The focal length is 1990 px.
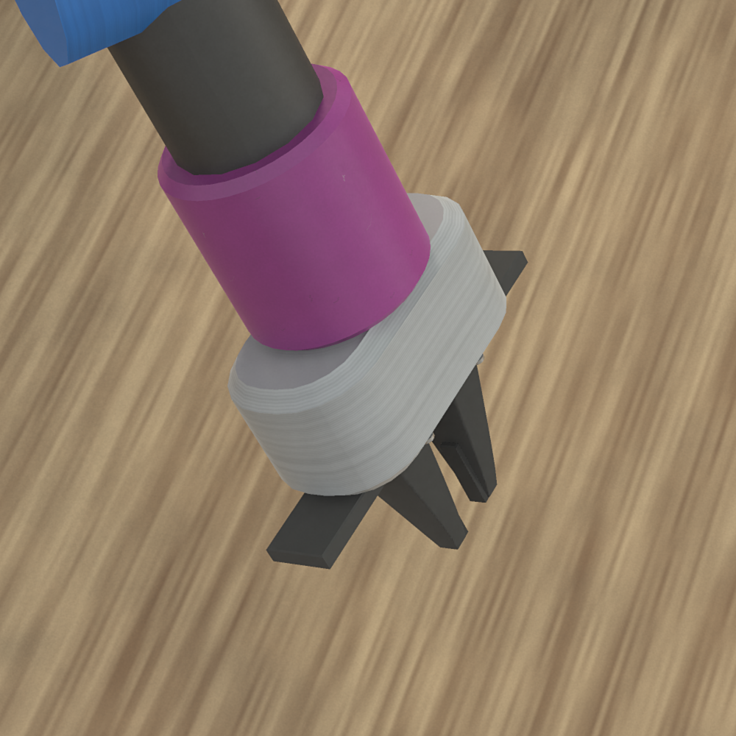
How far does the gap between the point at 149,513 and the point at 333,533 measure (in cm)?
17.6

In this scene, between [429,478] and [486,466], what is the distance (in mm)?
35

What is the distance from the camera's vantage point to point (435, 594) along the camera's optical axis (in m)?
0.726

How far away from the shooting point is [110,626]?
720 millimetres

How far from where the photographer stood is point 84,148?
0.821 metres

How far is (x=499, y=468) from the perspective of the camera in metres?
0.751

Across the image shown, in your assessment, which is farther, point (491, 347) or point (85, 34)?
point (491, 347)

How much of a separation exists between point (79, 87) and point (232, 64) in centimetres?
32.7

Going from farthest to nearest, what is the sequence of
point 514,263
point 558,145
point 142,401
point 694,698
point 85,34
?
point 558,145
point 142,401
point 694,698
point 514,263
point 85,34

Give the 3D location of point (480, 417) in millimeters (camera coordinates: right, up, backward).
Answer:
(36, -16, -637)

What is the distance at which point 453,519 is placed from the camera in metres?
0.632

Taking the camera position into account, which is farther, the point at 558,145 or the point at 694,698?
the point at 558,145

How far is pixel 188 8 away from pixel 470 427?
0.599 ft

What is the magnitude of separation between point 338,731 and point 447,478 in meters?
0.107

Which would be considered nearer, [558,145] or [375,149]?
[375,149]

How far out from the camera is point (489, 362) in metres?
0.773

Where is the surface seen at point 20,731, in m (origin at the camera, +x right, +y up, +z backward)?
(-0.122, -0.128, -0.701)

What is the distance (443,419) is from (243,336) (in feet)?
0.543

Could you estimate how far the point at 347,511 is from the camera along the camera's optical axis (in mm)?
585

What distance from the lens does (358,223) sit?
21.74 inches

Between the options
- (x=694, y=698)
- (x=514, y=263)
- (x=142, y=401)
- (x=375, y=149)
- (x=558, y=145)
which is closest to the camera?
(x=375, y=149)

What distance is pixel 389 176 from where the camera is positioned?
56.4 centimetres

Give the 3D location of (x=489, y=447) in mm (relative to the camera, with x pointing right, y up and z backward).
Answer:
(39, -26, -645)
